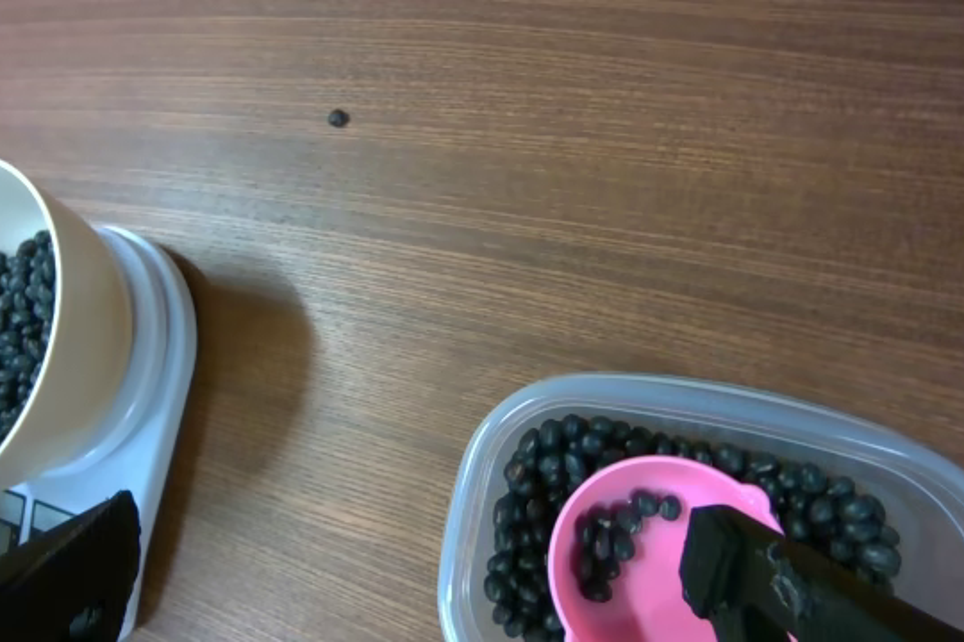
State the distance between the gripper fingertips and the single stray bean located at (340, 118).
[A] 108 mm [B] 175 mm [C] 282 mm [D] 456 mm
C

Give me the side offset to the pink scoop located at (641, 537), measured from the fingertips.
[A] 80 mm to the right [B] 80 mm to the left
A

Going 160 mm along the direction the fingers point: short of the pink scoop located at (641, 537) still?
[A] No [B] Yes
A

